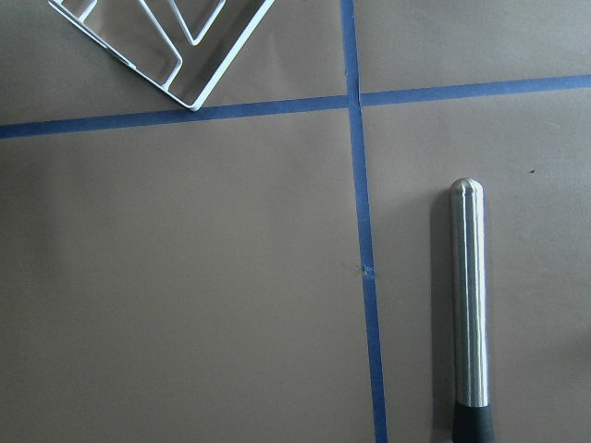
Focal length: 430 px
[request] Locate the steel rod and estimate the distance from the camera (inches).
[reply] [468, 305], 12.7in
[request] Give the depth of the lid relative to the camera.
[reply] The camera can't see the lid from here.
